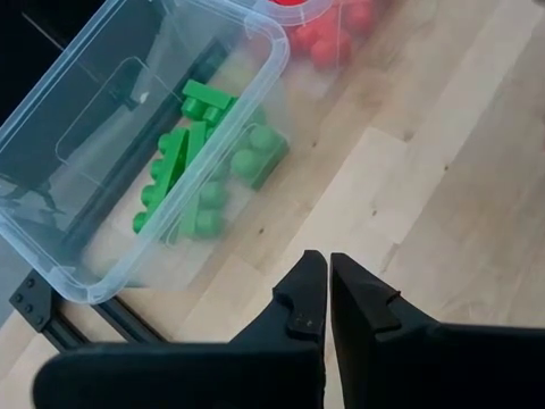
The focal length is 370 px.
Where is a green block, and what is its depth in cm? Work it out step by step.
Pixel: (256, 159)
Edges: (240, 180), (275, 133)
Size in the image = sqrt((275 - 240)^2 + (180 - 133)^2) = 59 px
Actual size: about 5.8 cm
Distance = focal length * actual size / size in the image = 370 * 5.8 / 59 = 36.4 cm
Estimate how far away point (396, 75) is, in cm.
41.0
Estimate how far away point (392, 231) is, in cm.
36.2
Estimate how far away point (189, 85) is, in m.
0.434
